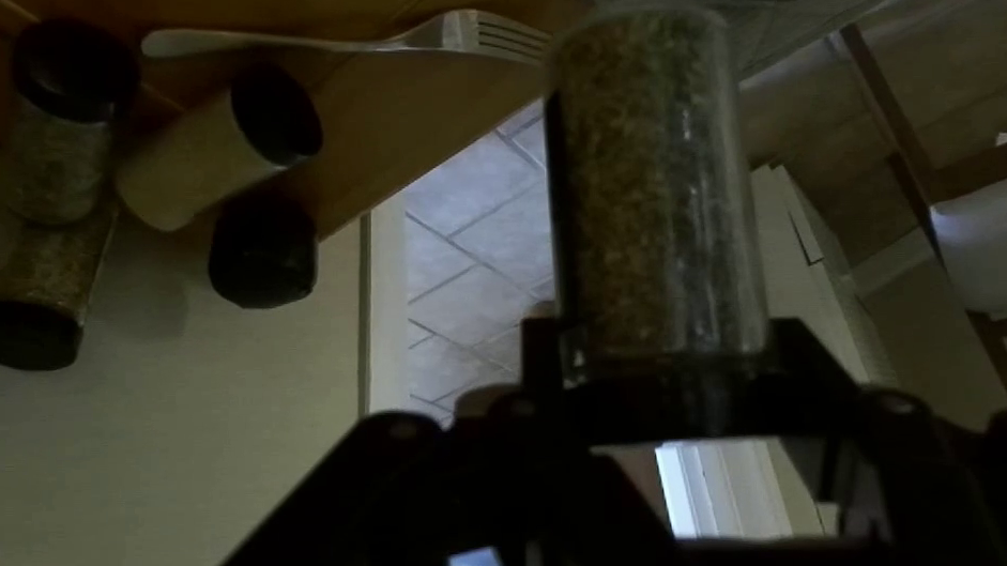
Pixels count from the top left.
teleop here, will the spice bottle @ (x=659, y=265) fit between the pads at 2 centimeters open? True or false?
False
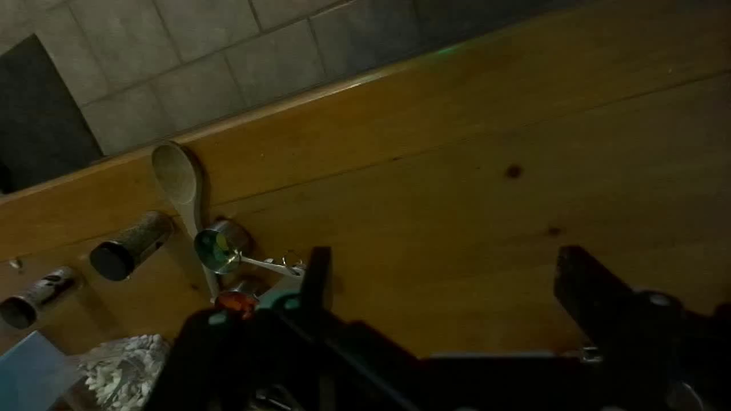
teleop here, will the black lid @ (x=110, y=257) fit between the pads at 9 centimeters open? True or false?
True
